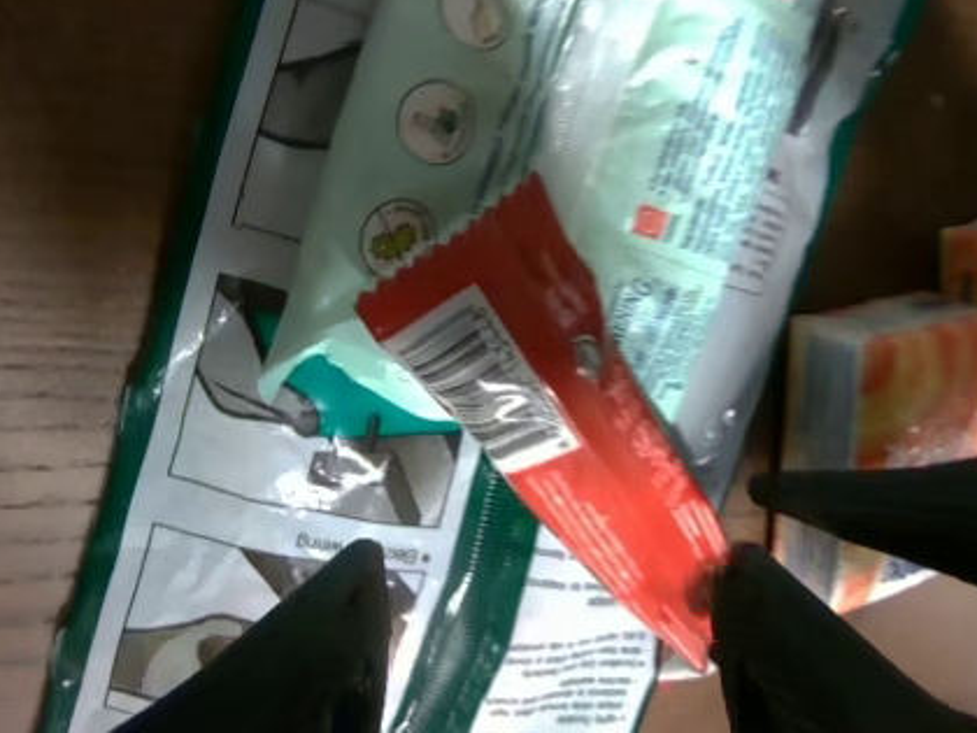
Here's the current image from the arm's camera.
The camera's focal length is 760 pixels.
Q1. Is the list [the glove pack located at (217, 480), the red packet located at (592, 436)] already sorted by image x from largest to smallest, with x growing rightward?
A1. no

Q2. Suppose the red packet located at (592, 436) got nudged directly toward the glove pack located at (217, 480). Would it move to the right or left in the image?
A2. left

